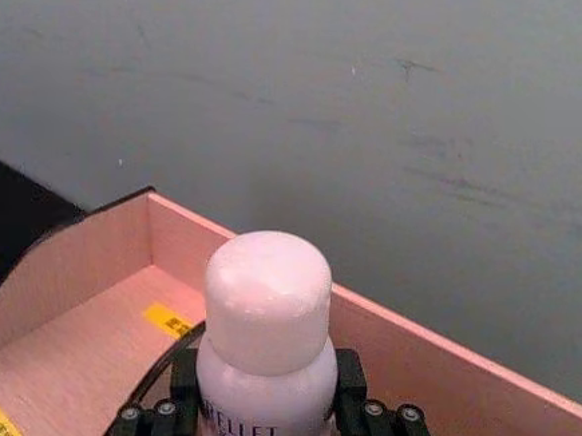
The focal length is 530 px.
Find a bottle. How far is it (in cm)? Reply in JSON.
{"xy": [266, 363], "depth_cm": 13.4}
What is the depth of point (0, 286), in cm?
27.3
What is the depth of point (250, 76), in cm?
36.2
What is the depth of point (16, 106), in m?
0.604
